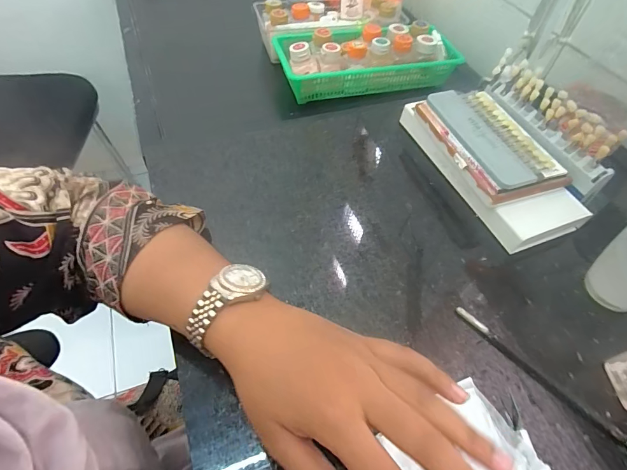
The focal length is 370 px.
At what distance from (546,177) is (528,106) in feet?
0.335

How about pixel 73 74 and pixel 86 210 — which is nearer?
pixel 86 210

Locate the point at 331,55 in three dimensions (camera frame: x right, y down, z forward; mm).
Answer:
(29, -280, 570)

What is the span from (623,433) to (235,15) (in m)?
1.154

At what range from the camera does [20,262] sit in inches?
9.83

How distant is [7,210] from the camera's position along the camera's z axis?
24.5 cm

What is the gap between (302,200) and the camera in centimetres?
38.4

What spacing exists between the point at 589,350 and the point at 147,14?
3.709 feet

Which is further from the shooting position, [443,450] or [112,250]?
[112,250]

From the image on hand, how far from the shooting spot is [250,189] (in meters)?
0.388

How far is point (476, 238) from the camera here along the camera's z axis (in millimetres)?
367

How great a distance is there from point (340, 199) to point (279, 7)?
1.464ft

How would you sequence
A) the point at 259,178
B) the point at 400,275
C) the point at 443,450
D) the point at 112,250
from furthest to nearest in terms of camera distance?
the point at 259,178, the point at 400,275, the point at 112,250, the point at 443,450

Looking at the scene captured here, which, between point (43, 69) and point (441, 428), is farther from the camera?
point (43, 69)

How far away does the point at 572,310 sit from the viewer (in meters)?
0.324

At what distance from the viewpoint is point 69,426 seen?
0.184 meters

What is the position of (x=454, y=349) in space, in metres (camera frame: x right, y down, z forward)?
(0.116, 0.093, 0.296)

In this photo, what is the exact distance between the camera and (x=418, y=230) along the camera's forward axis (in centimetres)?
36.6

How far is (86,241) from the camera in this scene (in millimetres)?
274

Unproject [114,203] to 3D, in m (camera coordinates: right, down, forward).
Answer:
(-0.154, -0.025, 0.289)

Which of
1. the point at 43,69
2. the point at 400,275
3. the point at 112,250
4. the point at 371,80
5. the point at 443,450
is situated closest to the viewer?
the point at 443,450

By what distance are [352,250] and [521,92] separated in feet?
0.888

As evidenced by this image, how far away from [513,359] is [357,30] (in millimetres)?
579
